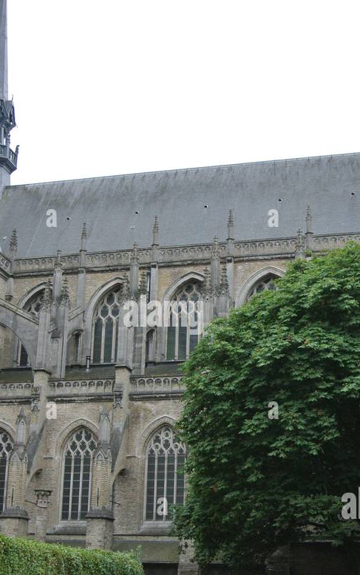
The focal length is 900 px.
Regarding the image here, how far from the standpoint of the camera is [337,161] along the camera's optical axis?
4645 cm

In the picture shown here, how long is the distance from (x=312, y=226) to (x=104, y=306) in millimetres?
10583

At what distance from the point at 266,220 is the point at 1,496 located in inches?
721

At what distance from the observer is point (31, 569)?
39.2 ft

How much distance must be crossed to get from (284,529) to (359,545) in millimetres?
3654

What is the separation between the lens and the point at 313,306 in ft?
82.0

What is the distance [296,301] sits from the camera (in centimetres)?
2539

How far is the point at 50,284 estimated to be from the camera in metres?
44.3

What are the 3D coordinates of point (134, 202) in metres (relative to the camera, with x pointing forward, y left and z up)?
(48.23, 2.43, 4.50)

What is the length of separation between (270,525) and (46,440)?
1385 centimetres

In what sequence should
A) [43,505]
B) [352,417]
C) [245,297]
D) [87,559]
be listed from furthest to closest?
[245,297], [43,505], [352,417], [87,559]

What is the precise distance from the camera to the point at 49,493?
33.5 meters

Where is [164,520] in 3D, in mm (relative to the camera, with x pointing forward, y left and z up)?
(33719, 584, -8818)

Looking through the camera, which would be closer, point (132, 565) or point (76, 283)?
point (132, 565)

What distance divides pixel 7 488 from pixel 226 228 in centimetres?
1720

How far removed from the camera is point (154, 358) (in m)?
40.5

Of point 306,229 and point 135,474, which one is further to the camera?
point 306,229

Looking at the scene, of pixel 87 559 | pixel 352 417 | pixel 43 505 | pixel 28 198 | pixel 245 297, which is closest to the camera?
pixel 87 559

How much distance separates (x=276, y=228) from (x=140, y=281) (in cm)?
700

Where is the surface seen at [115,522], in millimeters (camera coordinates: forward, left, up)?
(33649, 2429, -8893)

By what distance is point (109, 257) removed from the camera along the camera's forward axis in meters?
44.4

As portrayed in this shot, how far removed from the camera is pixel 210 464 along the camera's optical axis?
25577 millimetres
